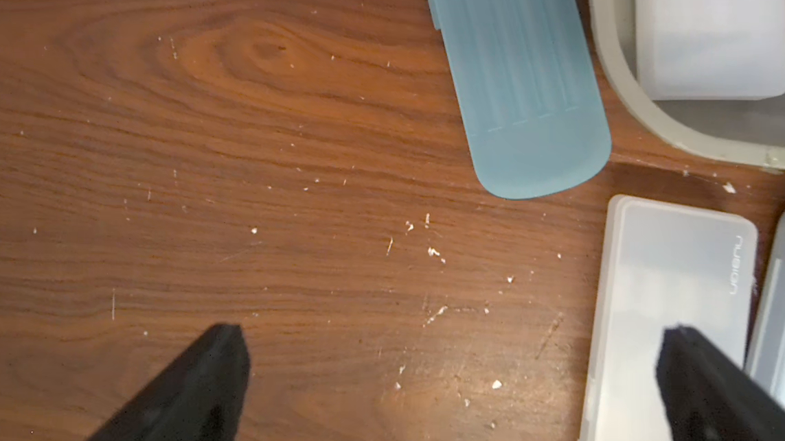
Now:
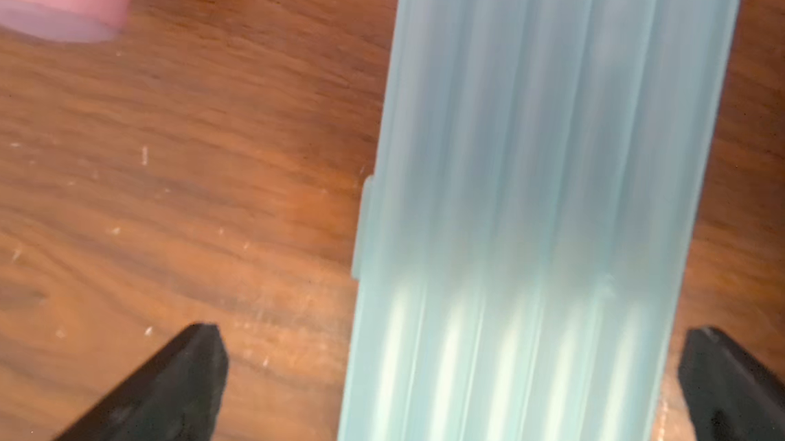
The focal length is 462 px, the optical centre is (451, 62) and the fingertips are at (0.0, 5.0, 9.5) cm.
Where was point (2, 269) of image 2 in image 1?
[264, 38]
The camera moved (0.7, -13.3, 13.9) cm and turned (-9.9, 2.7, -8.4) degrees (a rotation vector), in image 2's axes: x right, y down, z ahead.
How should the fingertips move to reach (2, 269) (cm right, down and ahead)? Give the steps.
In image 1: (264, 38)
Lens distortion: small
With the camera's turn undone = (264, 38) rotated by (9.9, -2.7, 8.4) degrees = (244, -75)
Shift in y = -75 - 269 = -344 px
Pixels from centre = -75 - 62 = -137 px
Depth = (focal length * move down - pixels from centre * move ahead) / shift = (462 * (-13.3) - (-137) * 13.9) / (-344) = (-6144.6 - (-1904.3)) / (-344) = -4240.3 / (-344) = 12.3 cm
Right of the camera ~ -12.0 cm
Down from the camera ~ 5.1 cm
From the fingertips = (right, down, depth) - fingertips = (-12.0, 5.1, 12.3) - (0.0, 5.0, 9.5) = (-12.0, 0.1, 2.8) cm
Would the fingertips close on that exact spot? no
